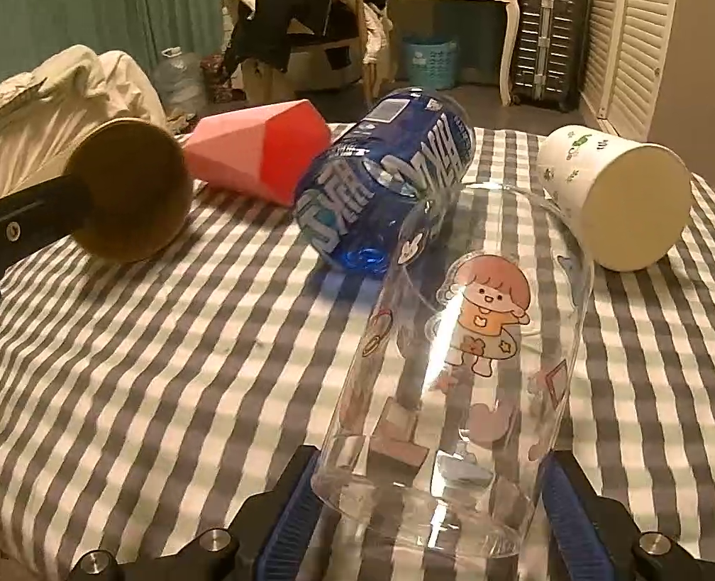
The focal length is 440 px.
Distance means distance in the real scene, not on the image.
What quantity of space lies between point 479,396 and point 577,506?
0.111ft

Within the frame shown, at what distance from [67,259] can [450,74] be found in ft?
7.862

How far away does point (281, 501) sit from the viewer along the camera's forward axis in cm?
8.7

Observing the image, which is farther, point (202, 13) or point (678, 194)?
point (202, 13)

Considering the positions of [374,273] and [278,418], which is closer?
[278,418]

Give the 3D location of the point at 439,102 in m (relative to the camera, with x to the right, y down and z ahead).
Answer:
(0.041, -0.104, 0.222)

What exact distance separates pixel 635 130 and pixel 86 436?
1.521 meters

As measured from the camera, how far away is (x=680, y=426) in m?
0.128

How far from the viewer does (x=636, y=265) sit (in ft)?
0.641

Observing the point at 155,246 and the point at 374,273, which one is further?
the point at 155,246

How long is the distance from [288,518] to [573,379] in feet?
0.406

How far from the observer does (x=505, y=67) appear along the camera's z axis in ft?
6.310

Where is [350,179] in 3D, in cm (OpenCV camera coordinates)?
(-0.4, -4.6, 17.9)

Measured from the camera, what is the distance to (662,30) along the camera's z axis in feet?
2.842

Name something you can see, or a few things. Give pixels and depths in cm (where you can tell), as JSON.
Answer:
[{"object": "checked table", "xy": [152, 363], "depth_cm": 18.2}, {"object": "clear glass cup", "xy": [457, 377]}]

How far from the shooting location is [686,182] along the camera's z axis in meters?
0.167

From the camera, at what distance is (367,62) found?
1.655 m

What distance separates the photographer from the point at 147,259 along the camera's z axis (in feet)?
0.823
